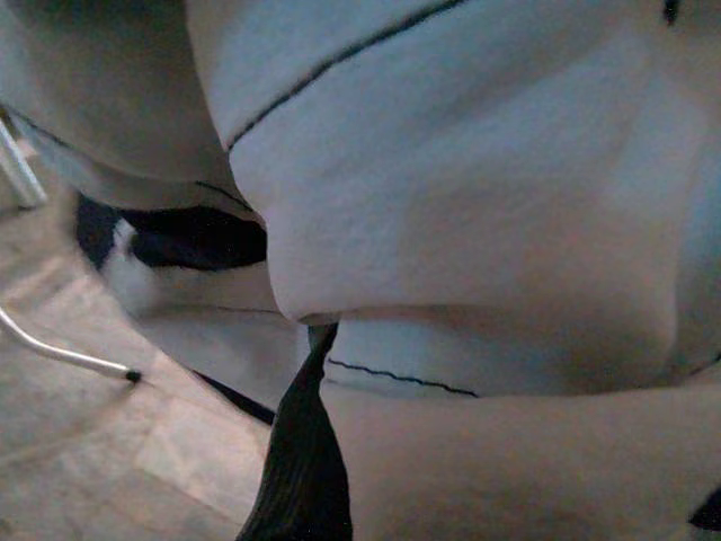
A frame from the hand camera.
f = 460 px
the thin metal rack leg at (x=62, y=355) camera depth (inches): 34
the surface at (x=353, y=242)-to-surface at (x=97, y=414) depth gap (inches): 31
farther from viewpoint the surface at (x=35, y=307) vs the surface at (x=132, y=440): surface at (x=35, y=307)
the surface at (x=523, y=303) or the surface at (x=130, y=420) nearer camera: surface at (x=523, y=303)
